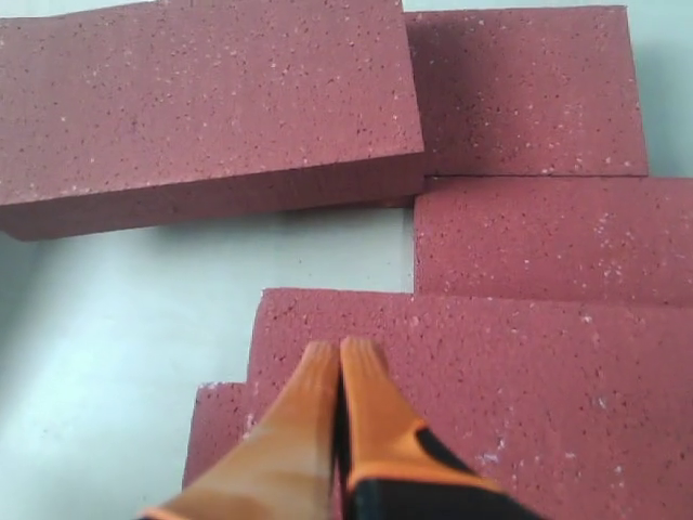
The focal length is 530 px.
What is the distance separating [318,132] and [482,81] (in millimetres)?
119

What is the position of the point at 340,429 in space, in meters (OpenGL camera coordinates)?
(-0.001, -0.036, -0.099)

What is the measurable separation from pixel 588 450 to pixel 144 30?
0.971 ft

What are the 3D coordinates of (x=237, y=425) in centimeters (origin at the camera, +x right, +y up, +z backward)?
(-5.4, -9.4, -26.9)

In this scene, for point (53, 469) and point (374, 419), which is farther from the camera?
point (53, 469)

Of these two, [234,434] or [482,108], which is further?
[482,108]

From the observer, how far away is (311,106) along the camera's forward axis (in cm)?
26.8

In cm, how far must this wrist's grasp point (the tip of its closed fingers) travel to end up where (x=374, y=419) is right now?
3.8

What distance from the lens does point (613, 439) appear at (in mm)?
204

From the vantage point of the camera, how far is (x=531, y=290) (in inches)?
10.86

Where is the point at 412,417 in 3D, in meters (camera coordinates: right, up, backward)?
(0.011, -0.028, -0.084)

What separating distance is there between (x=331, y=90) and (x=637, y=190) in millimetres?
171

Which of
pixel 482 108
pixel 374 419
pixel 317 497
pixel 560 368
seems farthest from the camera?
pixel 482 108

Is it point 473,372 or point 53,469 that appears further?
point 53,469

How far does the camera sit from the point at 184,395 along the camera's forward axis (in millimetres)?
326

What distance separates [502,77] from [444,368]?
0.618ft

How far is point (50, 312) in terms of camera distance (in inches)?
13.95

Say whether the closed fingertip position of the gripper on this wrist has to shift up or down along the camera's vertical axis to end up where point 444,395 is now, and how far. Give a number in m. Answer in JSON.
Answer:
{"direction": "down", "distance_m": 0.032}

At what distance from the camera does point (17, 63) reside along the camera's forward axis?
0.982ft

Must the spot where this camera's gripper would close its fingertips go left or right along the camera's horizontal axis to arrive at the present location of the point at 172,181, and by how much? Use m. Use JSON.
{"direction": "left", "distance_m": 0.084}

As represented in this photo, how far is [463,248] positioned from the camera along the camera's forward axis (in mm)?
287

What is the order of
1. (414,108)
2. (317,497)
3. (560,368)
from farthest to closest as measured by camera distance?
(414,108) → (560,368) → (317,497)

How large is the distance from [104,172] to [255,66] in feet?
0.307

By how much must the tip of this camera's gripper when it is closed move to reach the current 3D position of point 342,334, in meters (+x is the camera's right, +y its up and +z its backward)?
(0.000, -0.010, -0.109)

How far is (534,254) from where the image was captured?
11.11 inches

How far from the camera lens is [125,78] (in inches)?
11.32

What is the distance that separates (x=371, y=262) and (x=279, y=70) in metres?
0.130
